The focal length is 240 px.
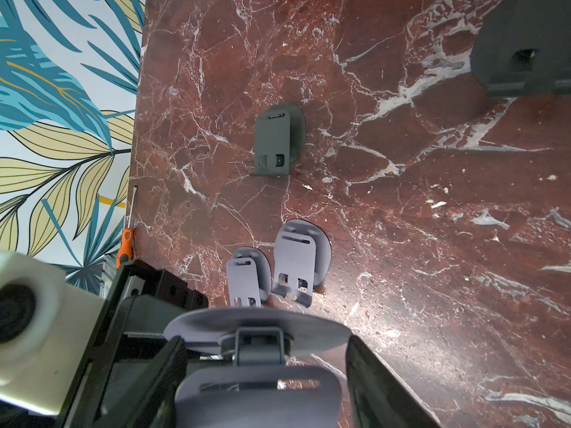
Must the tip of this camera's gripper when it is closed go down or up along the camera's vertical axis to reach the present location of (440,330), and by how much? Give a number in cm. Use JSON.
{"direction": "down", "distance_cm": 6.0}

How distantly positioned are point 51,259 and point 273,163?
60.1cm

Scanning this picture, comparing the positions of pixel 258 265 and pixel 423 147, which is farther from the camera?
pixel 258 265

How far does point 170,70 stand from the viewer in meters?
0.46

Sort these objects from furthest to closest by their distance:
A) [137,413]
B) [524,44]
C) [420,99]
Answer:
[420,99] → [524,44] → [137,413]

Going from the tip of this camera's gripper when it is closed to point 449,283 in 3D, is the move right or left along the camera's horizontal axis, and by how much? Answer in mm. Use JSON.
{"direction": "right", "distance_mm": 168}

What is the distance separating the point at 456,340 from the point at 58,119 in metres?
0.76

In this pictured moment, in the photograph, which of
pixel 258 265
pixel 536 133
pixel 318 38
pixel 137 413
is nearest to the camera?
pixel 137 413

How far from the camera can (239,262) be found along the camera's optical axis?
1.202 ft

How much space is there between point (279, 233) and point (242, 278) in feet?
0.30

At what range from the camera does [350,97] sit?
0.29 metres

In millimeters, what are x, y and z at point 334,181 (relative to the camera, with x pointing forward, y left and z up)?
(307, -59, 38)

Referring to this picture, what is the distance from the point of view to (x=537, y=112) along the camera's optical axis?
222 millimetres

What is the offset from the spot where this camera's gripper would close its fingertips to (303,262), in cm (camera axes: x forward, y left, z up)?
(21.6, -2.9, -0.8)

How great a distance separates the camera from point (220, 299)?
0.41m

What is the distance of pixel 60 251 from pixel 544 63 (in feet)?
2.74

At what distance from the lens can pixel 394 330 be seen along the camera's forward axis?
281mm

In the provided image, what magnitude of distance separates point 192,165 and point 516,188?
43.5 centimetres

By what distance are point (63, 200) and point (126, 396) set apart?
0.67m

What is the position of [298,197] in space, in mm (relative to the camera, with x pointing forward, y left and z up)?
(332, -16, 21)

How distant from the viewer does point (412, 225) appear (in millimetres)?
268

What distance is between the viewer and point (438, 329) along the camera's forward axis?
261 mm

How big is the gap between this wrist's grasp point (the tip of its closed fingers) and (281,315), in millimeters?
18

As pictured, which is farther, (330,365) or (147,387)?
(330,365)

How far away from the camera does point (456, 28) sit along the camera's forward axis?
24.4 cm

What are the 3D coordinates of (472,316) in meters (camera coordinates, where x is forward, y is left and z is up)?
(0.248, -0.176, -0.091)

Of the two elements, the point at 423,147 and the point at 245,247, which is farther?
the point at 245,247
